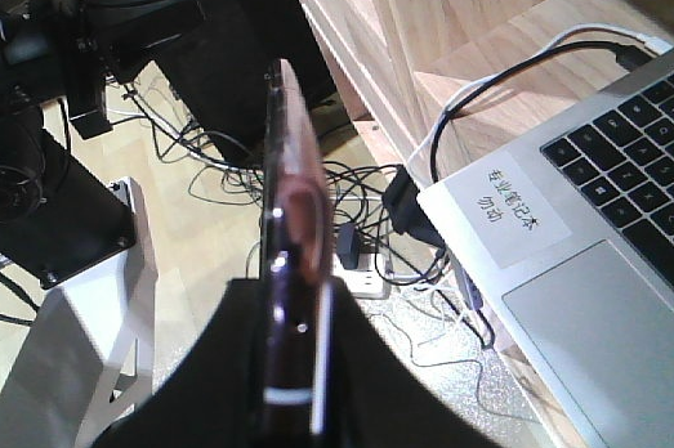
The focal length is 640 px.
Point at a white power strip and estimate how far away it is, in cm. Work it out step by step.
Pixel: (364, 282)
Edges: (361, 254), (361, 298)
Apparent size = 298 − 254 = 44 px
Physical size ≈ 8.8 cm
Depth = focal length × physical size ÷ apparent size = 640 × 8.8 ÷ 44 = 128.0 cm
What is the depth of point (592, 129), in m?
0.429
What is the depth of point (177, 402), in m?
0.076
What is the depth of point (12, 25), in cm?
40.8
